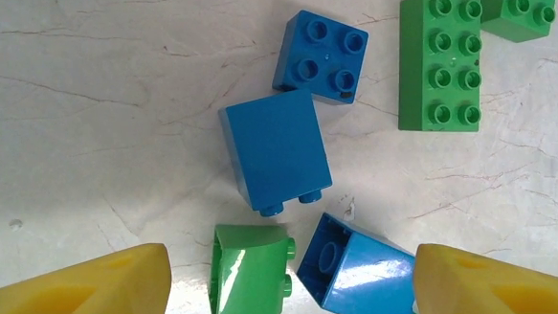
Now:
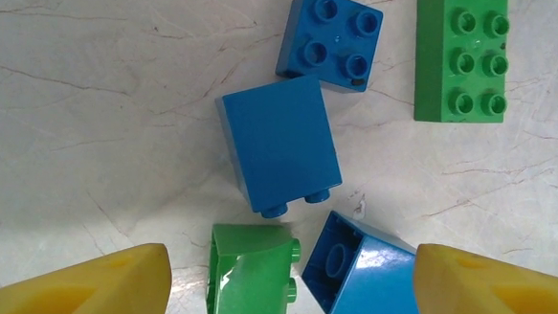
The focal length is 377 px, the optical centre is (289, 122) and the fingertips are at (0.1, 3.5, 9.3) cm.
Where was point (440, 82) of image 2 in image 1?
[421, 95]
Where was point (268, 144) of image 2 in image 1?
[266, 149]
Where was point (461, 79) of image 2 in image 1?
[439, 92]
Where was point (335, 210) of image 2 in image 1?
[327, 212]
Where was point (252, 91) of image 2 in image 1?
[251, 103]
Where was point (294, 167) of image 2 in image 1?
[289, 170]
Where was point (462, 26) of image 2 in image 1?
[439, 45]
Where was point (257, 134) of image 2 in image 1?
[257, 141]
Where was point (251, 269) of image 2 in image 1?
[251, 263]
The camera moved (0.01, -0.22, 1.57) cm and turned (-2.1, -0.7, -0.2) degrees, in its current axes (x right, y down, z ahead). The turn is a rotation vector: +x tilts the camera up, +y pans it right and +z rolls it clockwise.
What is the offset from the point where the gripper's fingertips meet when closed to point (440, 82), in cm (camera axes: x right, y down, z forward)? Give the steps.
Same point in image 1: (421, 95)
Lens distortion: small, but the shift is too small to rely on once the turn is undone
Depth by eye ≈ 15.1 cm
Right of the camera = (x - centre x) × depth / focal length = (440 - 289) × 15.1 / 377 = 6.0 cm
Down from the camera = (y - centre y) × depth / focal length = (82 - 122) × 15.1 / 377 = -1.6 cm
Offset = (right, down, depth) - fingertips = (6.0, -1.6, 15.1) - (0.1, 3.5, 9.3) = (5.9, -5.1, 5.8) cm
Between the fingers? no
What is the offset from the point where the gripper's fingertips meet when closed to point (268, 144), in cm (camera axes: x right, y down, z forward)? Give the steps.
Same point in image 1: (266, 149)
Lens distortion: small
With the camera's turn undone = (266, 149) rotated by (2.1, 0.7, 0.2) degrees = (271, 135)
Parallax in y = 135 - 144 = -9 px, too small to triangulate
Depth by eye ≈ 11.9 cm
Right of the camera = (x - centre x) × depth / focal length = (268 - 289) × 11.9 / 377 = -0.7 cm
Down from the camera = (y - centre y) × depth / focal length = (144 - 122) × 11.9 / 377 = 0.7 cm
Offset = (right, down, depth) - fingertips = (-0.7, 0.7, 11.9) - (0.1, 3.5, 9.3) = (-0.8, -2.8, 2.6) cm
Between the fingers? no
